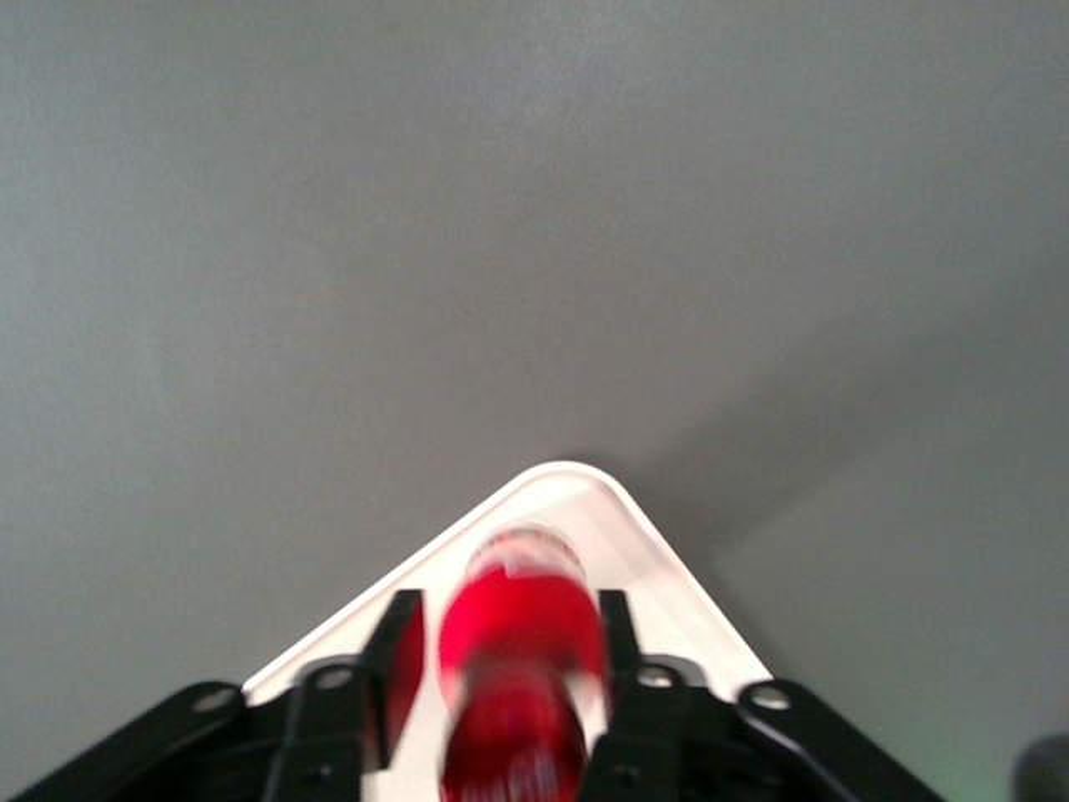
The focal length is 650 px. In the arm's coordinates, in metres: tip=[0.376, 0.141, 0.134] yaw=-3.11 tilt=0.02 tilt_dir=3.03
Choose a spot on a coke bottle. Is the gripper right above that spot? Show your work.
Coke bottle: pixel (520, 644)
Where the gripper would land: (501, 623)
Offset right in the image ~ 0.005 m
Offset up in the image ~ 0.008 m (as if seen from straight overhead; perspective puts the point's pixel below the landing spot)
Image right, in the arm's axes = (cos(yaw), sin(yaw)) = (cos(-3.11), sin(-3.11)) = (-1.000, -0.032)
Image up, in the arm's axes = (-sin(yaw), cos(yaw)) = (0.032, -1.000)
Move = offset right * image right + offset up * image up = 0.005 * (-1.000, -0.032) + 0.008 * (0.032, -1.000) = (-0.005, -0.008) m
Goal = tip + move = (0.376, 0.141) + (-0.005, -0.008) = (0.371, 0.133) m
Length of the move = sqrt((-0.005)**2 + (-0.008)**2) = 0.009 m
Lined up (within 0.02 m)? 0.009 < 0.02, so yes
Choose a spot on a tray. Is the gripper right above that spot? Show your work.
Tray: pixel (668, 577)
Where the gripper would land: (501, 623)
Offset right in the image ~ 0.067 m
Offset up in the image ~ -0.043 m (as if seen from straight overhead; perspective puts the point's pixel above the landing spot)
Image right, in the arm's axes = (cos(yaw), sin(yaw)) = (cos(-3.11), sin(-3.11)) = (-1.000, -0.032)
Image up, in the arm's axes = (-sin(yaw), cos(yaw)) = (0.032, -1.000)
Move = offset right * image right + offset up * image up = 0.067 * (-1.000, -0.032) + (-0.043) * (0.032, -1.000) = (-0.068, 0.041) m
Goal = tip + move = (0.376, 0.141) + (-0.068, 0.041) = (0.308, 0.182) m
Length of the move = sqrt((-0.068)**2 + 0.041**2) = 0.079 m
Lined up (within 0.02 m)? 0.079 >= 0.02, so no
